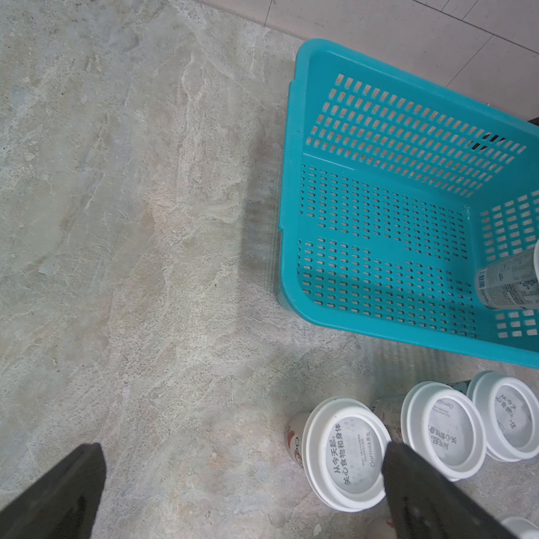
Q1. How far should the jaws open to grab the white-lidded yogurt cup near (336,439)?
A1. The white-lidded yogurt cup near (336,439): about 6.9 cm.

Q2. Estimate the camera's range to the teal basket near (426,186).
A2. 40.2 cm from the camera.

